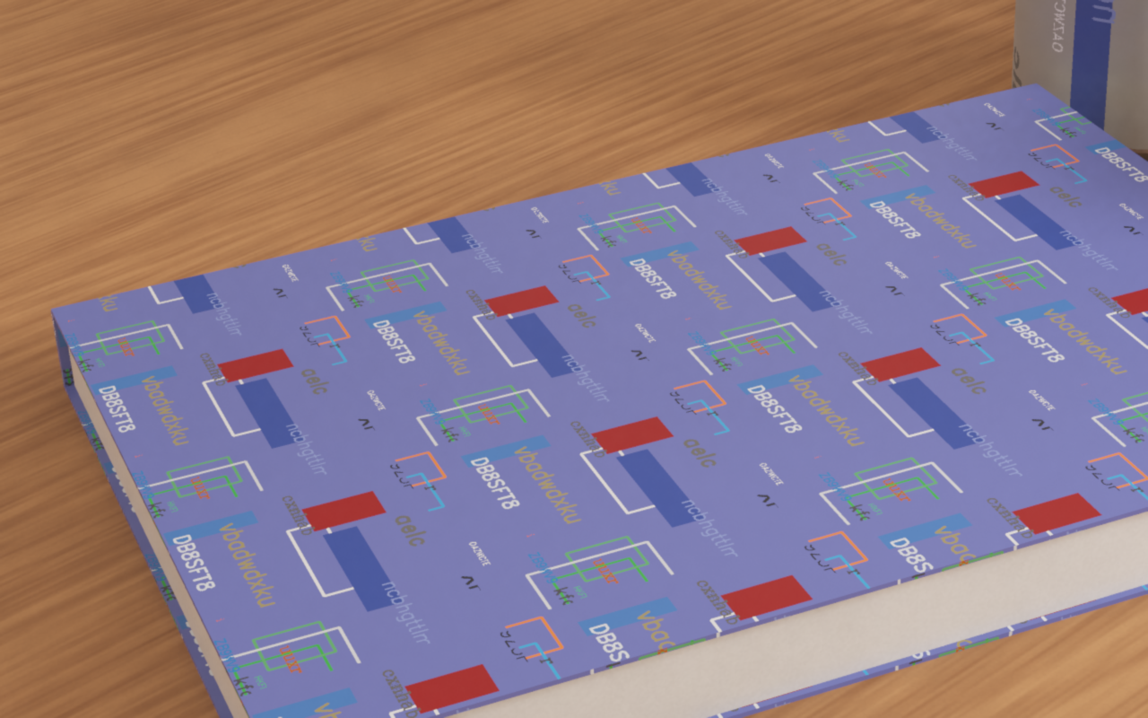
Measured in 3D, the distance from the point at x=1031, y=581 to the point at x=316, y=412 is 14.0 cm.
From the lens, the point at x=58, y=322 is about 52.5 cm away.
A straight line from the point at x=1086, y=621 to the point at x=841, y=440 would be 5.6 cm long.
The point at x=1031, y=581 has a depth from the camera of 45.0 cm.
